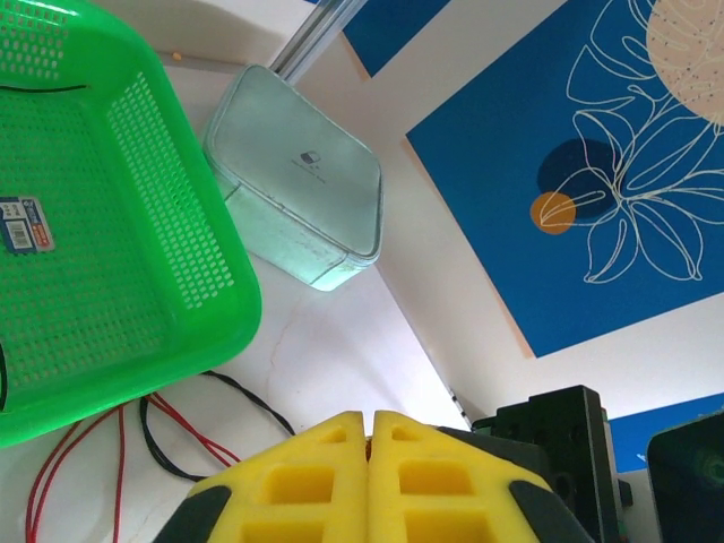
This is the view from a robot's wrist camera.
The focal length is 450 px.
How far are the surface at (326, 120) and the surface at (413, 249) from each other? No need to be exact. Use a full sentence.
The actual distance between the surface at (326, 120) and the surface at (413, 249) is close to 26 cm.

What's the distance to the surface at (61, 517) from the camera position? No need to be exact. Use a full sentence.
From the look of it, the surface at (61, 517) is 32 cm from the camera.

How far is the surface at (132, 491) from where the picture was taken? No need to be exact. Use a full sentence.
The range from the camera to the surface at (132, 491) is 36 cm.

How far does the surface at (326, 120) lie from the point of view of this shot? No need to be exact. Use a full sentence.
In camera coordinates, the surface at (326, 120) has a depth of 65 cm.

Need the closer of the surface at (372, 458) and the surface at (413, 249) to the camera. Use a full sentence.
Comparing how far the surface at (372, 458) and the surface at (413, 249) are from the camera, the nearer is the surface at (372, 458).

